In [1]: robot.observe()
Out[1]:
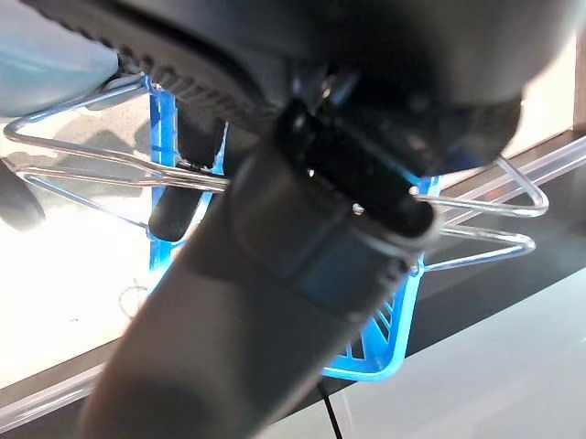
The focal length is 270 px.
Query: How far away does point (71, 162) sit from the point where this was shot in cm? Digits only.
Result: 42.0
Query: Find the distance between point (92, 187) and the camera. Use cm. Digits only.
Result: 43.3
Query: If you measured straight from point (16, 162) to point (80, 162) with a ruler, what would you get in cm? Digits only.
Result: 8.3
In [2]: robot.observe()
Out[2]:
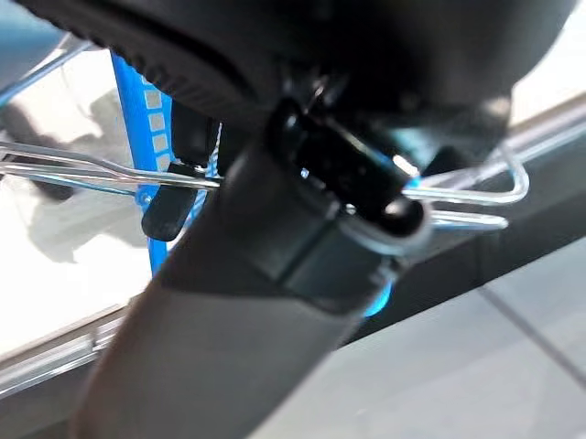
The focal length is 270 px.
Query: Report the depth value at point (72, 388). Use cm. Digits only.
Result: 52.0
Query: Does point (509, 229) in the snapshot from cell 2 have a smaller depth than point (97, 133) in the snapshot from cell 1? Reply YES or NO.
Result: NO
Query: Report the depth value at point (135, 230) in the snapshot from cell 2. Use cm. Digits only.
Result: 53.6
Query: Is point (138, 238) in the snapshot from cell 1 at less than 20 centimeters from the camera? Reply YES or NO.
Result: NO
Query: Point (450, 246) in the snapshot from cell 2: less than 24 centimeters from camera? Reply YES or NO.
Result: NO
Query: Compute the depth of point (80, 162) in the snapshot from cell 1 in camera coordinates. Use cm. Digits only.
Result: 42.2
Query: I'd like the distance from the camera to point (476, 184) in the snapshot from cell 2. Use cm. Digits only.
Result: 48.5
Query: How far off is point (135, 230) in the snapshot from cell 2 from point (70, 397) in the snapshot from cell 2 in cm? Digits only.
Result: 34.6
